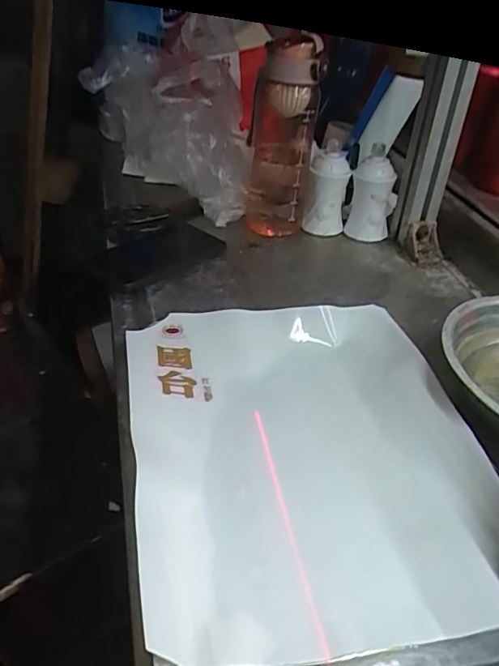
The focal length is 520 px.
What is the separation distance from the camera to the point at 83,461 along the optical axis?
58.2cm

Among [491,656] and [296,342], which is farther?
[296,342]

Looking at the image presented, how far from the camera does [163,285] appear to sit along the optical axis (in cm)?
58.9

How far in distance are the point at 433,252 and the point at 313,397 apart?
1.119ft

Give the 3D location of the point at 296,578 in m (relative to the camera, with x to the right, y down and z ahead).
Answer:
(0.030, 0.157, 0.334)

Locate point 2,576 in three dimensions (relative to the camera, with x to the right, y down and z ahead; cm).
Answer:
(-23.5, 23.1, 49.7)

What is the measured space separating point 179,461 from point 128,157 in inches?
23.47

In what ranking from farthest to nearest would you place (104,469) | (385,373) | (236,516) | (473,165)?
(473,165) → (104,469) → (385,373) → (236,516)

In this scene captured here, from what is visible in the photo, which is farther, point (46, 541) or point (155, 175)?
point (155, 175)

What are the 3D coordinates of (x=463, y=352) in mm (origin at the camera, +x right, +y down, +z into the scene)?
(209, 19, 512)

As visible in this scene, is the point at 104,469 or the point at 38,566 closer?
the point at 38,566

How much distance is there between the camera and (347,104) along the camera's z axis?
3.109 feet

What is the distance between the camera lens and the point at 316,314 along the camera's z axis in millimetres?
518

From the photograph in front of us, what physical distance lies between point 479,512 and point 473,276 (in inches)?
16.77

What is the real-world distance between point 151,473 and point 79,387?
1.259 ft

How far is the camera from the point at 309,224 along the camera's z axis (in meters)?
0.710

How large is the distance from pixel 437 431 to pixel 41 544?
394 millimetres

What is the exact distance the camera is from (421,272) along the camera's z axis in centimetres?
66.0

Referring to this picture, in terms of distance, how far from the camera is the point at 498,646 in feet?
1.002

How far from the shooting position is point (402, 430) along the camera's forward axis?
430 mm

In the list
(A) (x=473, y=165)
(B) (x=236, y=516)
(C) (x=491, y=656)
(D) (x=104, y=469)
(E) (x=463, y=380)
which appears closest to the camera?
(C) (x=491, y=656)

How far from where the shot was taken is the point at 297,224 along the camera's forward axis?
0.713 m

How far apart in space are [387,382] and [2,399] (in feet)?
1.616
